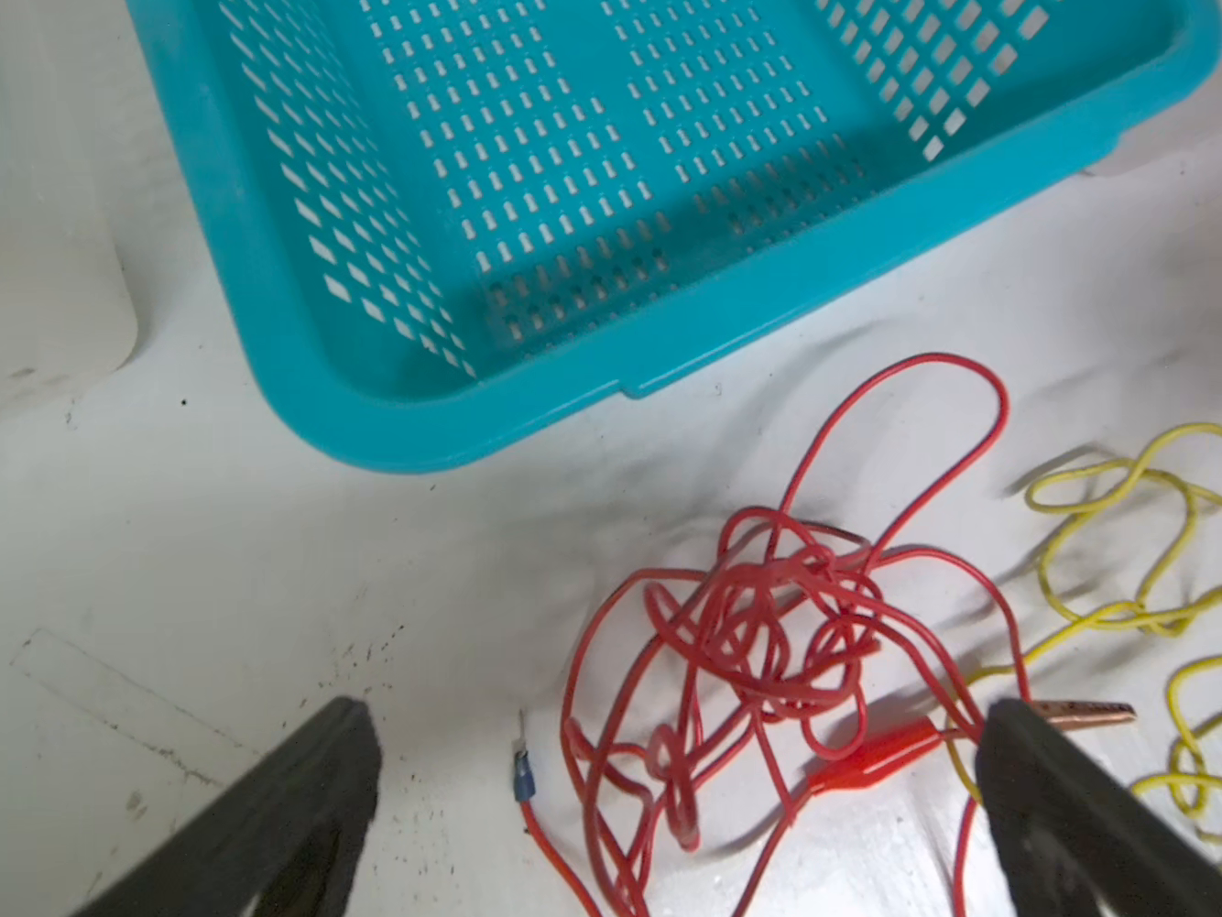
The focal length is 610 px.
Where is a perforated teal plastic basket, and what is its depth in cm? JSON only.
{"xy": [469, 426], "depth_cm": 11.7}
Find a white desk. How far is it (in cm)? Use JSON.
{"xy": [87, 598], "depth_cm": 19.6}
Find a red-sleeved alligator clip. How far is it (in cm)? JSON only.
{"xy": [877, 756], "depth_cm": 19.6}
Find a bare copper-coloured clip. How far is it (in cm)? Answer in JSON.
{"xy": [1078, 708], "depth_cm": 20.8}
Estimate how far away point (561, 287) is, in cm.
24.1
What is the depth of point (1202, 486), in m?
0.238
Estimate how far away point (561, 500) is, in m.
0.217
